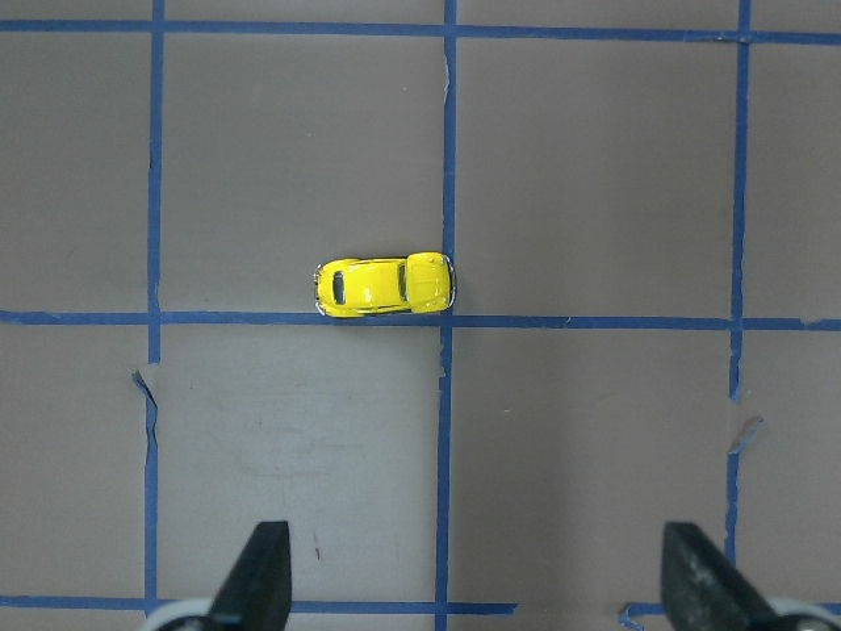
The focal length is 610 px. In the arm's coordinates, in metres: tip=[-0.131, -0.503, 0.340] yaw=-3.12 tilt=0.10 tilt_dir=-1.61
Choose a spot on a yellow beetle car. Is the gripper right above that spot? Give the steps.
Yellow beetle car: pixel (355, 288)
Where the gripper would land: (437, 385)
Gap right in the picture ≈ -0.063 m
Gap up in the picture ≈ 0.079 m
Picture right, in the arm's axes = (cos(yaw), sin(yaw)) = (cos(-3.12), sin(-3.12)) = (-1.000, -0.022)
Picture up, in the arm's axes = (-sin(yaw), cos(yaw)) = (0.022, -1.000)
Move = gap right * picture right + gap up * picture up = -0.063 * (-1.000, -0.022) + 0.079 * (0.022, -1.000) = (0.065, -0.078) m
Target = tip + move = (-0.131, -0.503) + (0.065, -0.078) = (-0.066, -0.581) m
Length of the move = sqrt(0.065^2 + (-0.078)^2) = 0.102 m
Lined up (within 0.02 m)? 0.102 >= 0.02, so no
